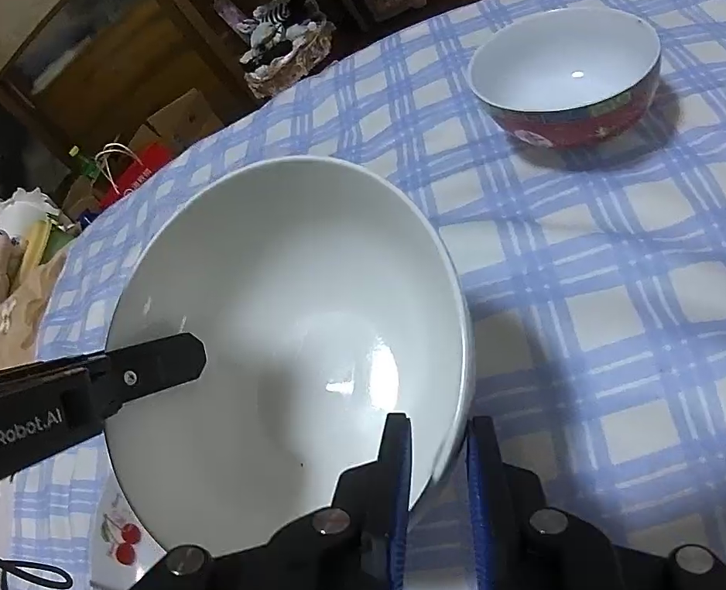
The distance from the camera to the surface at (x=695, y=355) comes out to 15.9cm.
The Euclidean distance from the surface at (x=645, y=87) to the surface at (x=79, y=241) measures 68.4cm.
For the surface at (x=645, y=87) versus the surface at (x=416, y=397), closer to the camera is the surface at (x=416, y=397).
From the viewpoint of this photo, the surface at (x=79, y=241) is 59.8cm away.
As far as I can tell, the surface at (x=409, y=152) is 31.8cm from the camera.
The depth of the surface at (x=293, y=430) is 18.7cm.
The distance from the camera to the surface at (x=464, y=48) comes out to 35.2cm.
